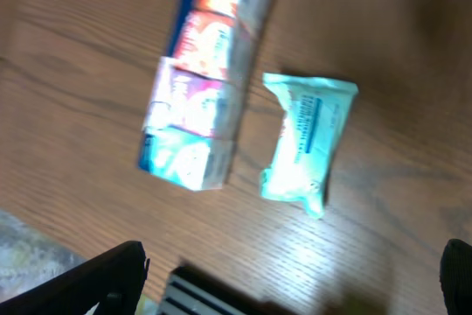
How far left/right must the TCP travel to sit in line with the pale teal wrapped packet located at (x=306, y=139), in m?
0.023 m right
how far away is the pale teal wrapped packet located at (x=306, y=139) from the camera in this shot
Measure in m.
about 0.247 m
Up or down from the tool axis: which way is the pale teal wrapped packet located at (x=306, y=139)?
down
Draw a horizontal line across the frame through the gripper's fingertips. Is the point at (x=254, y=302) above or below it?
below
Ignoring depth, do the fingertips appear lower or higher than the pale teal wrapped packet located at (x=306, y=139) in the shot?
lower
